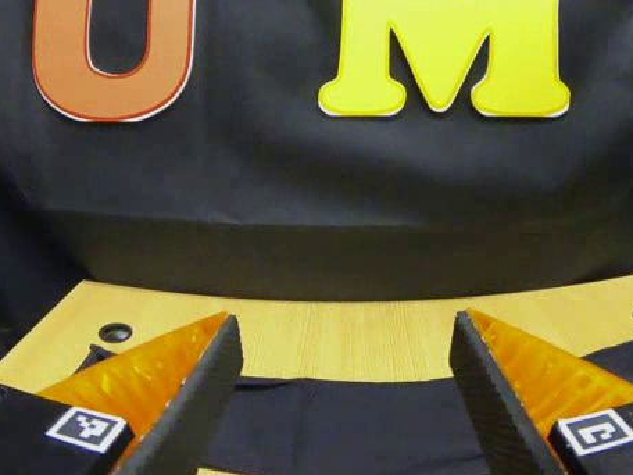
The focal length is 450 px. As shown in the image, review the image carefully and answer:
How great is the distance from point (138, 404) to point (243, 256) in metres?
0.564

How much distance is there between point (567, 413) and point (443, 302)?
0.647 meters

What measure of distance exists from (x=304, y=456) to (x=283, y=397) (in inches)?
4.00

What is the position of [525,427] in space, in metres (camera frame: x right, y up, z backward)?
(0.043, -0.050, -0.083)

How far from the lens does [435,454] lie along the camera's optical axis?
1.364 ft

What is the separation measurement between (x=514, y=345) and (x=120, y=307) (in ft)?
2.253

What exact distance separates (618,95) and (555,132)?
12.3 cm

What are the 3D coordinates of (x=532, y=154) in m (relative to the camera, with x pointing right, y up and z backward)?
(0.295, 0.118, -0.546)

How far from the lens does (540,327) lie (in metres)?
0.614

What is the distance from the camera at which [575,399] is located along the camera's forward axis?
0.291ft

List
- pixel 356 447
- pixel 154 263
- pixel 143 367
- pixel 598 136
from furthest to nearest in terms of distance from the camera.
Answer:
pixel 154 263 > pixel 598 136 > pixel 356 447 > pixel 143 367

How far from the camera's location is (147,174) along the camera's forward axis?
0.592 metres

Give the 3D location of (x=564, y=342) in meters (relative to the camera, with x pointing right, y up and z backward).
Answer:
(0.352, -0.195, -0.569)

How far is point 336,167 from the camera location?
0.568m

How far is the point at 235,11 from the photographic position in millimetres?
489

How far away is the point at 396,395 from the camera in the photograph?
1.687 feet

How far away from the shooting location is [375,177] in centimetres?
57.1

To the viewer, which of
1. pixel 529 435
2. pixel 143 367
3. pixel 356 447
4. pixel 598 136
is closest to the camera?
pixel 529 435

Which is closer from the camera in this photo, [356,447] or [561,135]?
[356,447]

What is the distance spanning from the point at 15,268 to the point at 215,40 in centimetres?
61.3

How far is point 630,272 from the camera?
2.270ft

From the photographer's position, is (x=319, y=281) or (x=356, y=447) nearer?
(x=356, y=447)

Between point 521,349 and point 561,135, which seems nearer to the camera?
point 521,349
